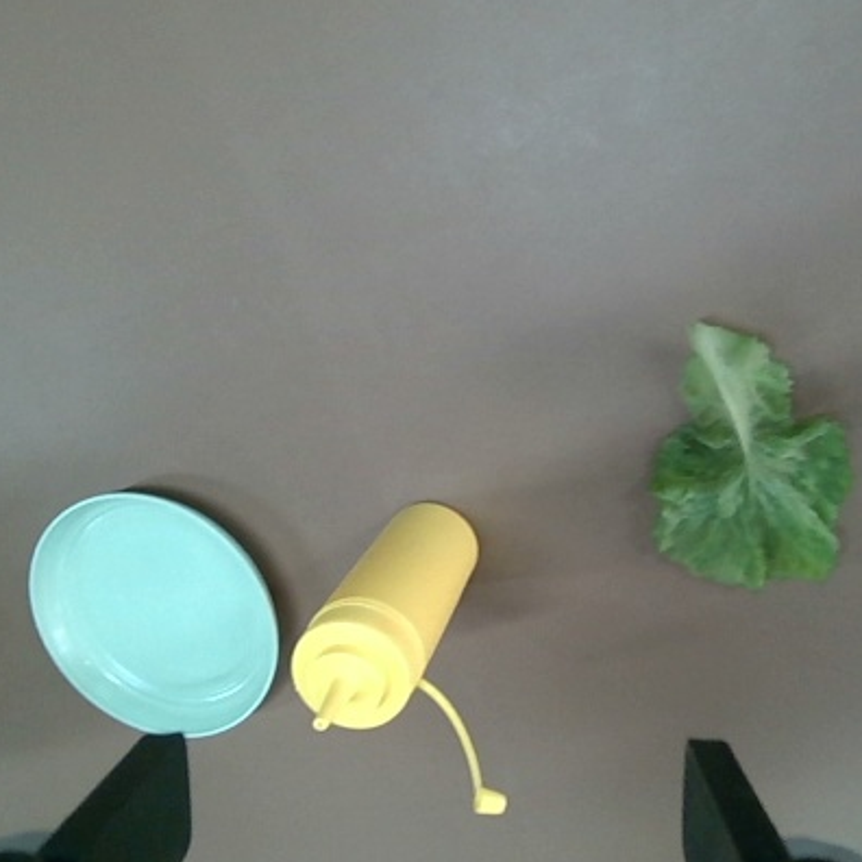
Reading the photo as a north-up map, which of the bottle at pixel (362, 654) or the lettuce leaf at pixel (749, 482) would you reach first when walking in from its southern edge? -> The bottle
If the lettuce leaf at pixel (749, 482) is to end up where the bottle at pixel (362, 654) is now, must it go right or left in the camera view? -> Left
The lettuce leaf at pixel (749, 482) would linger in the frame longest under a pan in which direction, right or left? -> Right
